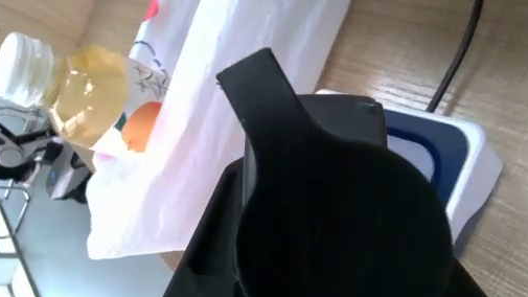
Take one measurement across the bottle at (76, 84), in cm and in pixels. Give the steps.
True size ≈ 6.2 cm
Endpoints: (58, 134), (92, 45)
Apparent size = √((92 - 58)² + (134 - 45)²) = 95 px
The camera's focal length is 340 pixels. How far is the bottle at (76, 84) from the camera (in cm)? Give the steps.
Depth = focal length × true size / apparent size = 340 × 6.2 / 95 = 22.2 cm
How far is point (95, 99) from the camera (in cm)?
20.5
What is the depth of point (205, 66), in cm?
21.1
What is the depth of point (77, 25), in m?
0.591
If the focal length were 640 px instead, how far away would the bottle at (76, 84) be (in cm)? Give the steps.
Depth = focal length × true size / apparent size = 640 × 6.2 / 95 = 41.8 cm
